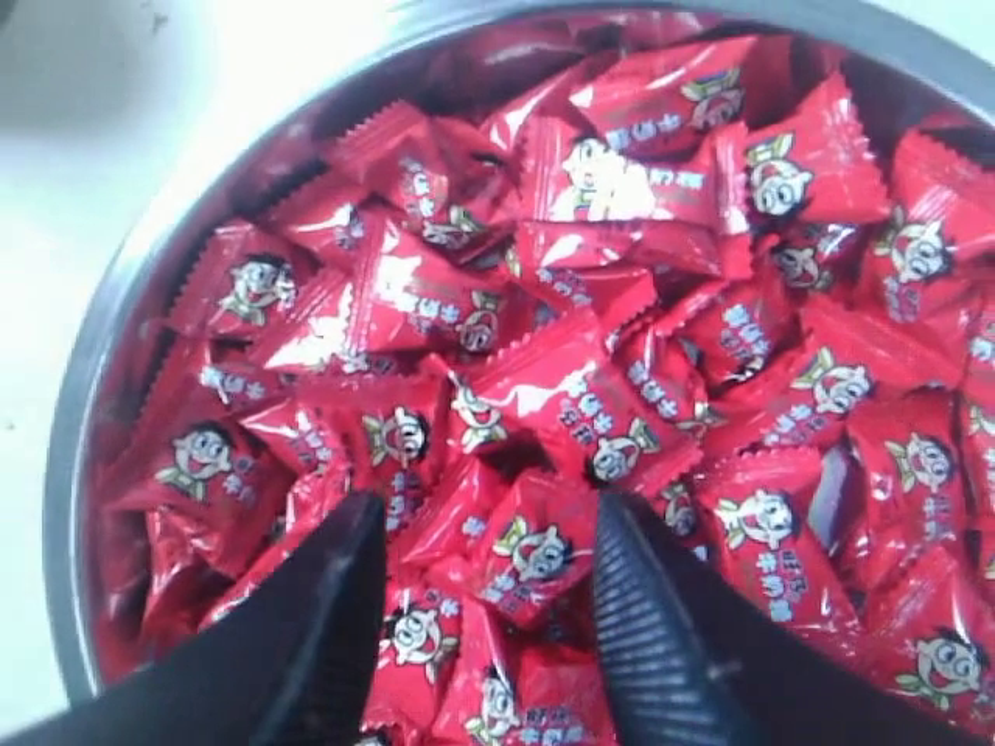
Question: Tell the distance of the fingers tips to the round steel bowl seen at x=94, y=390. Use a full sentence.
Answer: The round steel bowl seen at x=94, y=390 lies roughly 0.094 m from the fingertips.

